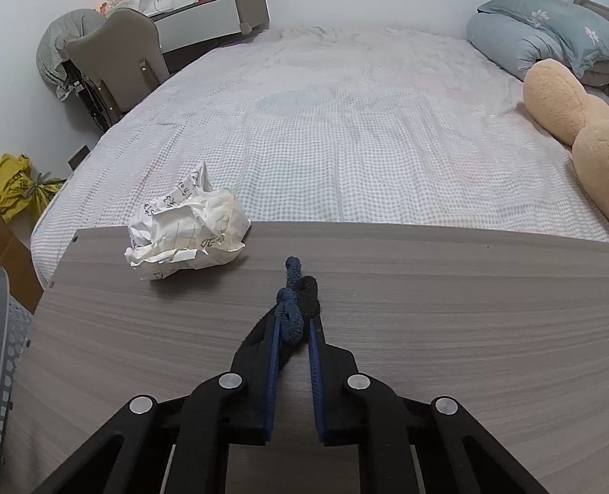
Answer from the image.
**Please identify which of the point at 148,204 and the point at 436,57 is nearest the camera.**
point at 148,204

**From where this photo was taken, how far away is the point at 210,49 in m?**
1.056

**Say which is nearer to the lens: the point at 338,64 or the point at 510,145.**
point at 510,145

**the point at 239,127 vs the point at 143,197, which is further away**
point at 239,127

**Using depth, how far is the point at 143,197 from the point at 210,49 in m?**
1.120

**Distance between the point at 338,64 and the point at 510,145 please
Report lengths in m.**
0.496

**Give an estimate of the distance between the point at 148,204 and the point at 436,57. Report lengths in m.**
1.028

